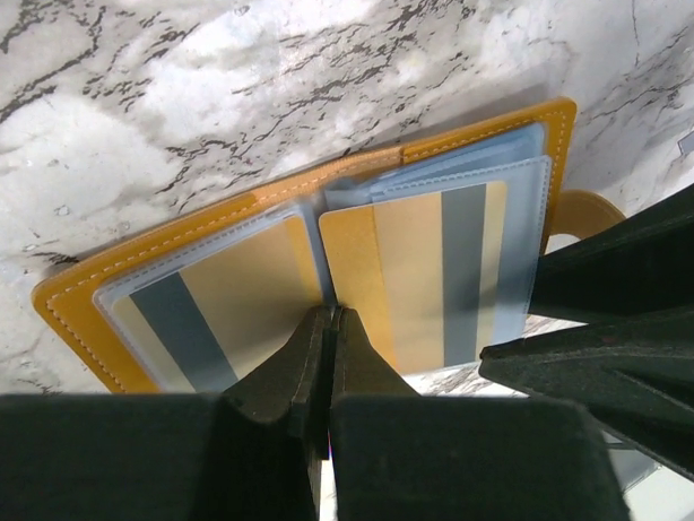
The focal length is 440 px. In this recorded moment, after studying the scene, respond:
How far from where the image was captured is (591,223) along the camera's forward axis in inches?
6.50

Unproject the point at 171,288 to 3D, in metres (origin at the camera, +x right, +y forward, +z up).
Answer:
(-0.046, 0.115, -0.007)

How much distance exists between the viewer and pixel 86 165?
0.322 ft

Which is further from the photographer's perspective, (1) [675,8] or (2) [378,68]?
(1) [675,8]

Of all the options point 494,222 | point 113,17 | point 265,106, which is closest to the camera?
point 113,17

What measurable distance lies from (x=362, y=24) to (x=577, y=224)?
113mm

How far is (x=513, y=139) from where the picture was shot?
0.120 m

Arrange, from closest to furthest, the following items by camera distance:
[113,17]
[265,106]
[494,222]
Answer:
[113,17] → [265,106] → [494,222]

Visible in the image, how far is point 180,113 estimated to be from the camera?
0.100m

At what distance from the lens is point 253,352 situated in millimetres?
142

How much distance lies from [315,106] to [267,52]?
0.060ft

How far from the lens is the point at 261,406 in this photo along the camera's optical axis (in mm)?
70

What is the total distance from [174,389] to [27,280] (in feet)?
0.167

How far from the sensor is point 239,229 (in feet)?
0.384

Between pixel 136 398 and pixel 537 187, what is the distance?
0.122m

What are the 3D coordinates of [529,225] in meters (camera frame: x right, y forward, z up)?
(0.057, 0.136, 0.011)

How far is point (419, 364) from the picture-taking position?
173mm

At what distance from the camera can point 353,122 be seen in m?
0.121

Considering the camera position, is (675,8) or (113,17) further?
(675,8)

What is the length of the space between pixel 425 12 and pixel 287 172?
0.054 m

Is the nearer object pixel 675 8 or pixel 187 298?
pixel 187 298

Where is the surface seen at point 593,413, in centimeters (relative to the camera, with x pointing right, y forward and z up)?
(7.7, 13.4, -4.7)

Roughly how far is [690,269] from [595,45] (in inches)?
3.08
